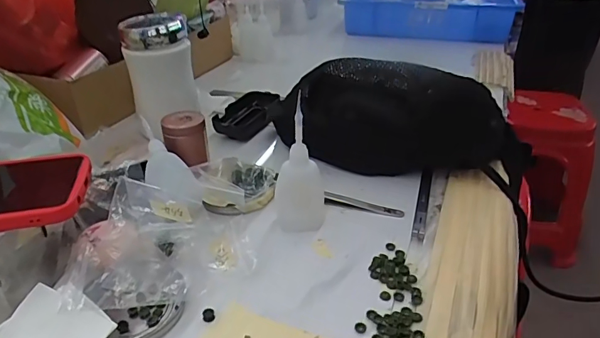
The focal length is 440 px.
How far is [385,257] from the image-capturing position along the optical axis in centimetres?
36.9

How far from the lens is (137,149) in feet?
1.735

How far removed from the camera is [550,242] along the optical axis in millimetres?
1424

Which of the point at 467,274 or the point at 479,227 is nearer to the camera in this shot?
the point at 467,274

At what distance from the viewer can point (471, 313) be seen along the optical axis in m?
0.317

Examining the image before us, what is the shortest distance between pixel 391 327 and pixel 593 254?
1.629 meters

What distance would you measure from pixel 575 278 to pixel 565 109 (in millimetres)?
582

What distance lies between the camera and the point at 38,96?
1.452ft

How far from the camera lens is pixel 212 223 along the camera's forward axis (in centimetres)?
41.2

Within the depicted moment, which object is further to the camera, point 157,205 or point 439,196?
point 439,196

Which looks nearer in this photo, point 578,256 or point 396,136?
point 396,136

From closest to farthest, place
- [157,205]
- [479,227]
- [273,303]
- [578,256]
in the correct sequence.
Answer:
1. [273,303]
2. [157,205]
3. [479,227]
4. [578,256]

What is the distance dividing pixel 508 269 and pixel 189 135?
32.2cm

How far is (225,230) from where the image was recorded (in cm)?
40.3

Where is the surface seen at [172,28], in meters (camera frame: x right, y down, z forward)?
(-0.145, -0.159, 0.500)

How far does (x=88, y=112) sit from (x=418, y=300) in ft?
1.462

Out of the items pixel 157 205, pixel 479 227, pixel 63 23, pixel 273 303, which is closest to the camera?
pixel 273 303

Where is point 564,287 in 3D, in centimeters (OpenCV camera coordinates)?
(90.6, 40.5, 151.3)

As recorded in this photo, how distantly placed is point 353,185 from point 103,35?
0.372m

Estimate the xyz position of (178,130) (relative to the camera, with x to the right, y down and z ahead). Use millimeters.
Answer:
(-124, -39, 451)

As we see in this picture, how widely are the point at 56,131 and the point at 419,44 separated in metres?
0.810

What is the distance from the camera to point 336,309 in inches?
12.86

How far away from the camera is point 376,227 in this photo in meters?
0.409
